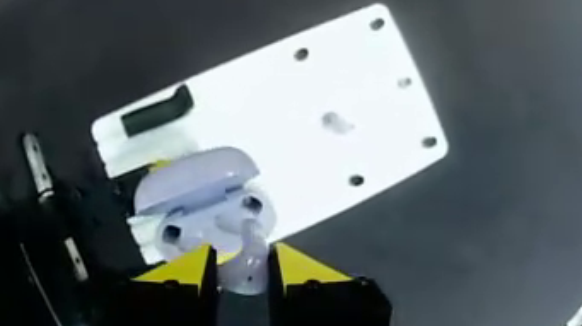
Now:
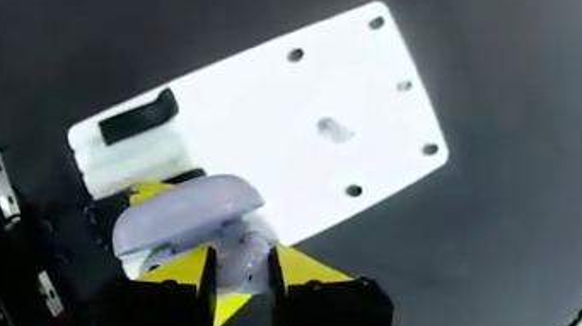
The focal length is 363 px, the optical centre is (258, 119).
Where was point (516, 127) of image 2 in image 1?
[516, 122]
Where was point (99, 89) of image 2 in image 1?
[119, 87]
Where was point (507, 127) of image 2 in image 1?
[507, 122]
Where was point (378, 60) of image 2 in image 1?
[379, 58]
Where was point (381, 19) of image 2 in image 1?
[381, 20]
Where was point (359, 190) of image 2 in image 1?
[361, 180]
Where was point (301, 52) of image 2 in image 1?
[306, 51]
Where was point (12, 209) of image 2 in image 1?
[45, 184]
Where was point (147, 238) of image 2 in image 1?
[159, 197]
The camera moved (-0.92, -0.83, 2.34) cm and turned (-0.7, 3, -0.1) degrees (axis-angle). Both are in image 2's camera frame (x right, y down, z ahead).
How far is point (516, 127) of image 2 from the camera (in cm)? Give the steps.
Match in image 1: (516, 122)
Lens distortion: too large to triangulate
Estimated depth ≈ 31.1 cm
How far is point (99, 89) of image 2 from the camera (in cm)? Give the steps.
Match in image 1: (119, 87)
Lens distortion: too large to triangulate
Estimated depth ≈ 28.0 cm
